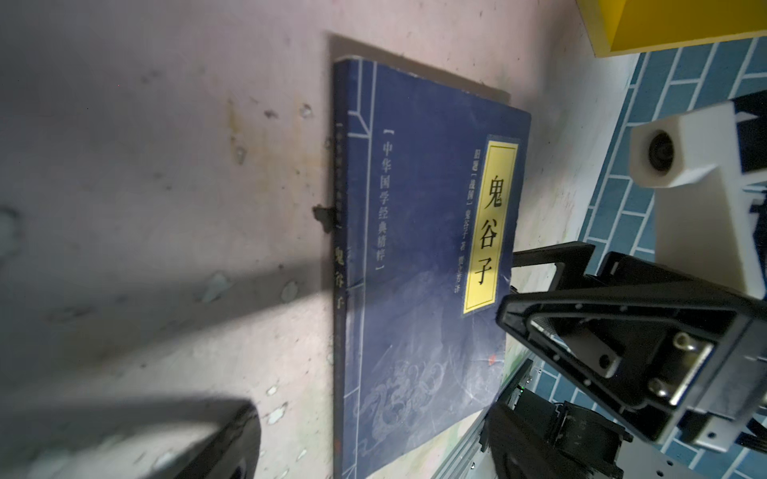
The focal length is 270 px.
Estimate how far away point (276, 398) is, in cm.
10.0
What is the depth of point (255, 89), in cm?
6.7
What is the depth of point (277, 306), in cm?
8.9
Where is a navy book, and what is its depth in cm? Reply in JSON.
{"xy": [432, 145], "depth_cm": 10.5}
